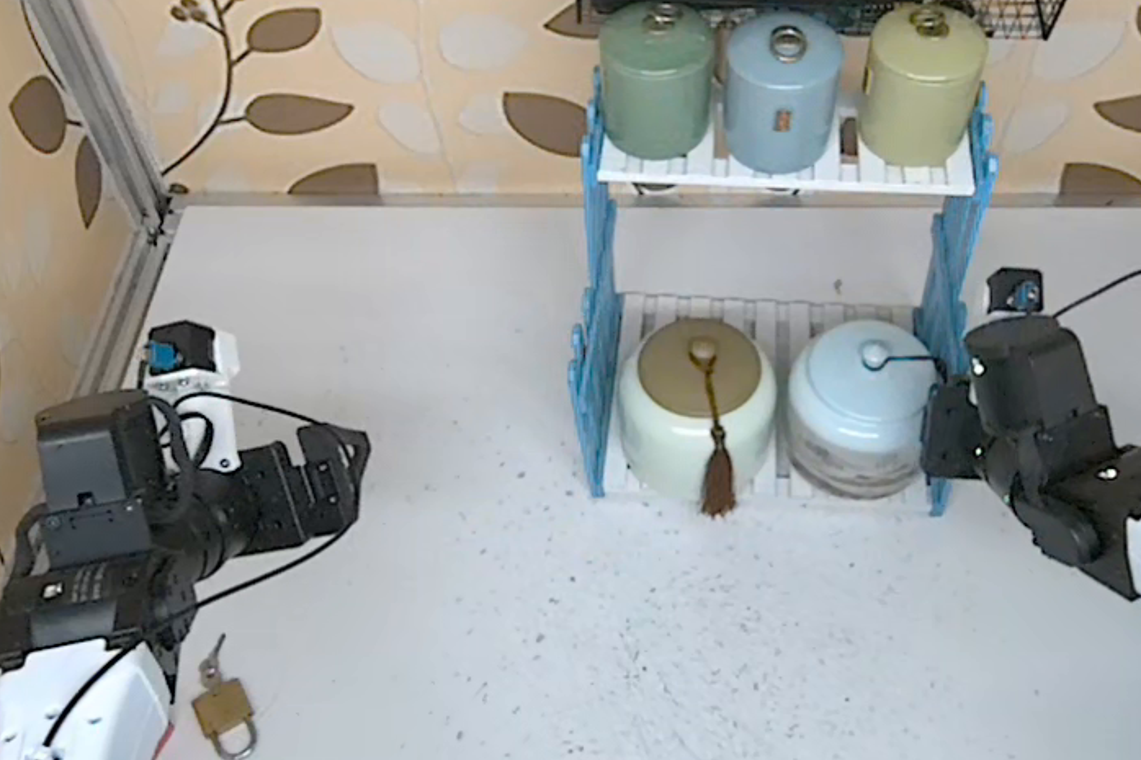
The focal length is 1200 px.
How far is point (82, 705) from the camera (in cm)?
51.3
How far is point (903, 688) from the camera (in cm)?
91.4
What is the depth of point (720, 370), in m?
0.941
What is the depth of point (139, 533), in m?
0.609
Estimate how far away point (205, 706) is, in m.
0.895
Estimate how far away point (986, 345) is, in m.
0.711
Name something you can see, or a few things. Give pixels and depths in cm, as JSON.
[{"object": "blue tea canister", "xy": [782, 82], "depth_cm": 81.0}, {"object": "cream jar with tassel", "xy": [697, 394], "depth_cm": 92.8}, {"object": "brass padlock", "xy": [224, 710], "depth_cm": 89.3}]
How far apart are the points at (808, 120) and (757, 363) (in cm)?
21.7
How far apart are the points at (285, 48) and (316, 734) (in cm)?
61.6
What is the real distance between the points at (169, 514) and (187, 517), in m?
0.026
